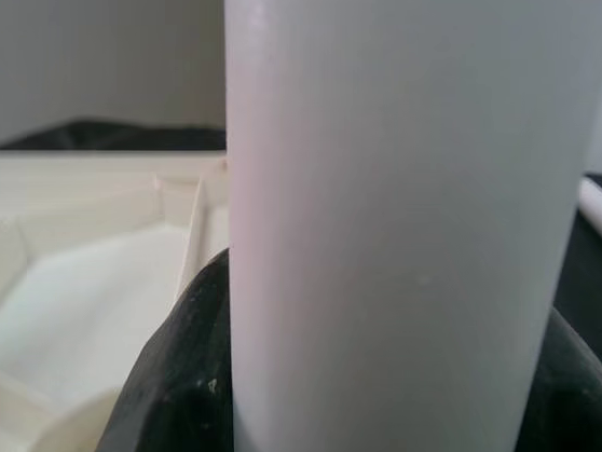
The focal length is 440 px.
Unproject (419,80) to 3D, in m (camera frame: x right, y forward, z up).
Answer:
(0.012, 0.045, 0.015)

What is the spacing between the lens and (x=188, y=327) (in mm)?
66

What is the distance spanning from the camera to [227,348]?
6.1 cm

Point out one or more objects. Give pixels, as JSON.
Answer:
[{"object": "leg", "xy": [400, 204]}]

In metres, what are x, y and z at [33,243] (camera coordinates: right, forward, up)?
(-0.193, 0.316, -0.012)

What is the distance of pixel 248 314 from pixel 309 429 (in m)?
0.016

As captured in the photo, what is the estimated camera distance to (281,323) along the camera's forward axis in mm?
54

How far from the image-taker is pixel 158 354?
6.3 cm

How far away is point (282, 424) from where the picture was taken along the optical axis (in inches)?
2.22

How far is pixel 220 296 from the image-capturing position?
70mm

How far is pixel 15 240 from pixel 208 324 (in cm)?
31.2

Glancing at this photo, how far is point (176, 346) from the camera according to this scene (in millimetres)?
63

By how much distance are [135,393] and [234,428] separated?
0.57 inches

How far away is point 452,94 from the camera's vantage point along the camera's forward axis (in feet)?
0.148

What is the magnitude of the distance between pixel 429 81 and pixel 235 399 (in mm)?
47
